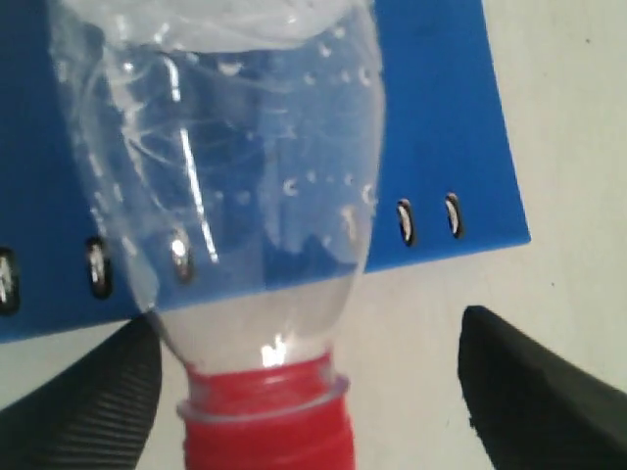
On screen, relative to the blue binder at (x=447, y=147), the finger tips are lower.
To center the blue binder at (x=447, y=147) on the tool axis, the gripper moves 4.7 centimeters to the right and 3.6 centimeters up.
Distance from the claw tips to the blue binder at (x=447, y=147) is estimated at 8.4 centimeters.
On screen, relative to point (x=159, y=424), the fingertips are higher.
